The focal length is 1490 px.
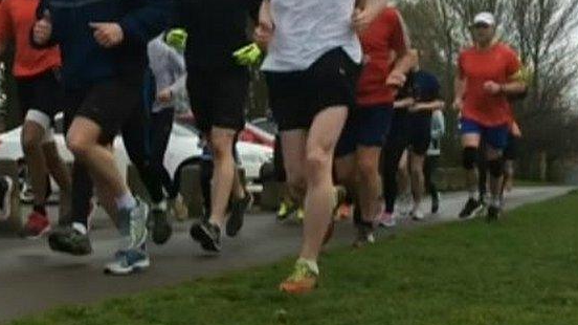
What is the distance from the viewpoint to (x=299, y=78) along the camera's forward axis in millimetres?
7315

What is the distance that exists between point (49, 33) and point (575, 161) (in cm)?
7276

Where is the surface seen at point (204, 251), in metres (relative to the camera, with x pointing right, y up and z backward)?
(-0.54, -0.56, -9.57)

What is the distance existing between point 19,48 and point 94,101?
2.45 metres

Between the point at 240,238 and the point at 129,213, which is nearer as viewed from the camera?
the point at 129,213

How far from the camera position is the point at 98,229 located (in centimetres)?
1257

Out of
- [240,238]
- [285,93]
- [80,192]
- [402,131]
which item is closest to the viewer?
[285,93]

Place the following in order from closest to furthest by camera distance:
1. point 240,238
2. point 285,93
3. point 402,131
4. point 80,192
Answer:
point 285,93 → point 80,192 → point 240,238 → point 402,131

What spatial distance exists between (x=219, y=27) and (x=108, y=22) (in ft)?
4.57

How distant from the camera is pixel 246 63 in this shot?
30.6ft

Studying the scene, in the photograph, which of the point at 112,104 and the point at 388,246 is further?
the point at 388,246

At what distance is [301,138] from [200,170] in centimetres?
623

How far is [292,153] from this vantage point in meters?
7.61

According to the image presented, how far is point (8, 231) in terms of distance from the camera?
11.8 metres

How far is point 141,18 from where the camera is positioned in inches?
316

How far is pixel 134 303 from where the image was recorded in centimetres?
652

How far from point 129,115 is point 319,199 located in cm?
161

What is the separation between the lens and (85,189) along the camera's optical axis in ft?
30.3

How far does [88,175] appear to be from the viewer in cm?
913

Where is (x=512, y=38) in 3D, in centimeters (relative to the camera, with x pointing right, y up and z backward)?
(970, 538, -6428)

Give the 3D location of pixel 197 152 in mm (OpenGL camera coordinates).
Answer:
(-1227, 134, -20071)

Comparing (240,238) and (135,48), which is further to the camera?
(240,238)

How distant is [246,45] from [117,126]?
1.51 metres
